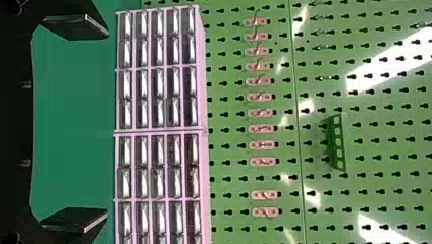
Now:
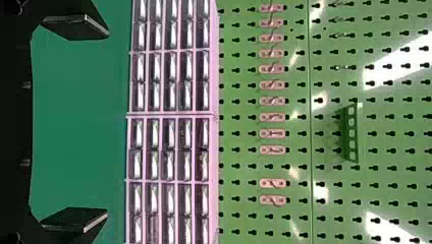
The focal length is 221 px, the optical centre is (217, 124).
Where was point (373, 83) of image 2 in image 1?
[356, 93]
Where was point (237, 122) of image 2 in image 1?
[227, 135]
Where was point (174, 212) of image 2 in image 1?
[166, 231]
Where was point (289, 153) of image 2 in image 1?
[279, 163]
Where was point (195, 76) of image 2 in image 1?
[182, 92]
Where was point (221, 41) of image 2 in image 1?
[208, 55]
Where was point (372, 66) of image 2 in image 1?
[354, 76]
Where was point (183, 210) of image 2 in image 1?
[175, 229]
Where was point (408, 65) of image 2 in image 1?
[387, 74]
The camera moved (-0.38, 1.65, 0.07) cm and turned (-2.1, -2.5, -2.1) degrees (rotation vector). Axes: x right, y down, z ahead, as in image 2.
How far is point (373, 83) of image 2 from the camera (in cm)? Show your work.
Match in image 1: (356, 93)
Lens distortion: small
Corrected for the turn = (356, 93) rotated by (2.1, 2.5, 2.1) degrees = (372, 89)
Disparity in y = 89 - 83 = 6 px, too small to triangulate
Depth ≈ 65.3 cm
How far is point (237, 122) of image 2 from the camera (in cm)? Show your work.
Match in image 1: (227, 135)
Lens distortion: small
Corrected for the turn = (227, 135) rotated by (2.1, 2.5, 2.1) degrees = (236, 127)
Disparity in y = 127 - 122 = 5 px, too small to triangulate
Depth ≈ 68.3 cm
